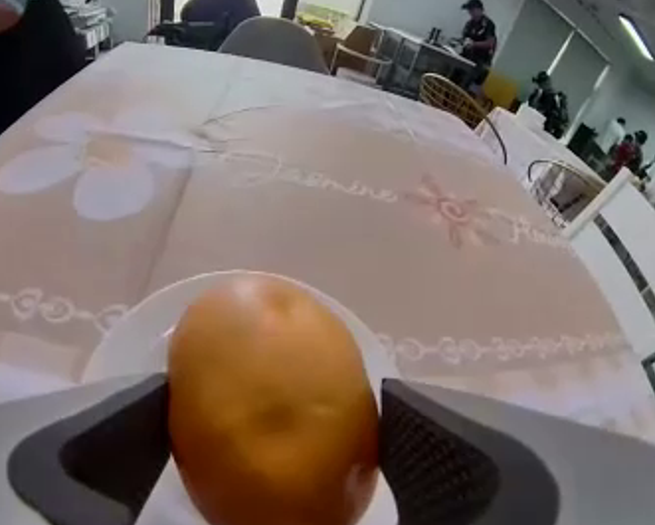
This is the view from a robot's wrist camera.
Of pixel (525, 169) and pixel (218, 210), which has the smaller depth?

Pixel (218, 210) is closer.

Find a small white plate and give the pixel. Don't guess: give "missing" if it isn't shown.

(137, 327)

